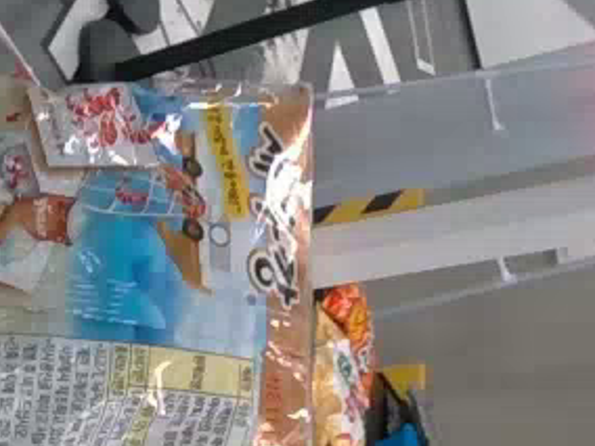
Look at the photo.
please estimate depth for point (239, 199)
Its depth is about 23.2 cm.
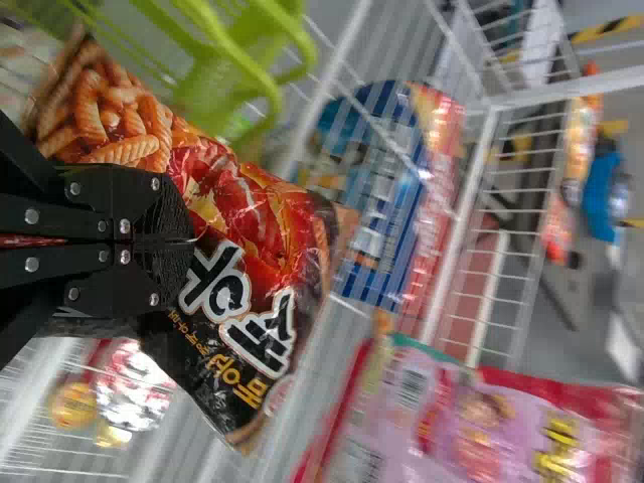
please estimate depth for point (440, 230)
Its depth is about 47.3 cm.
